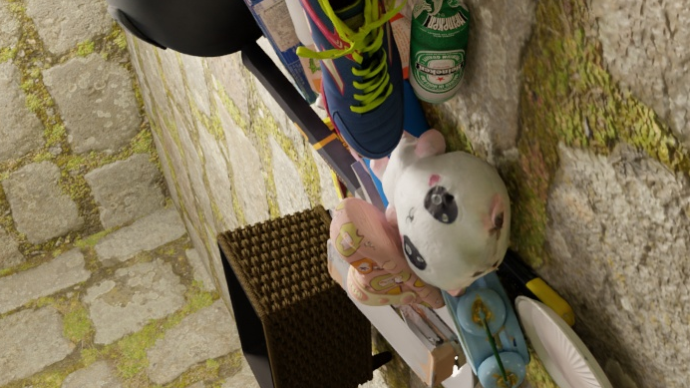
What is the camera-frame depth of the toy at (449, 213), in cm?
89.5
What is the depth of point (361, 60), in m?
0.915
